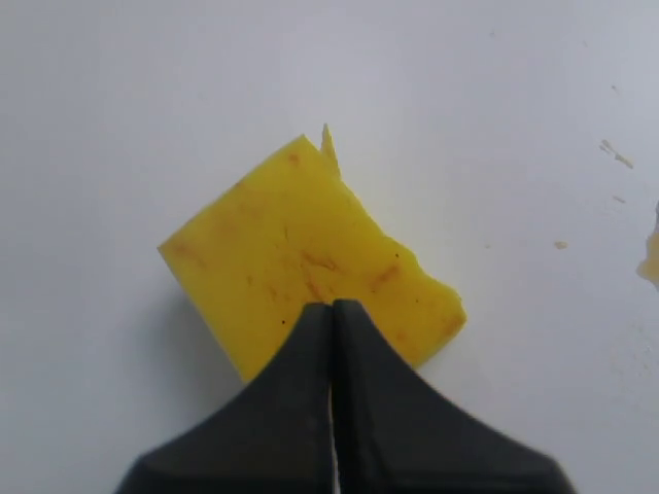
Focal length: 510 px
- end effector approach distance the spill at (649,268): 13.8 cm
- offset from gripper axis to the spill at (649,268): 16.3 cm right, then 4.2 cm down
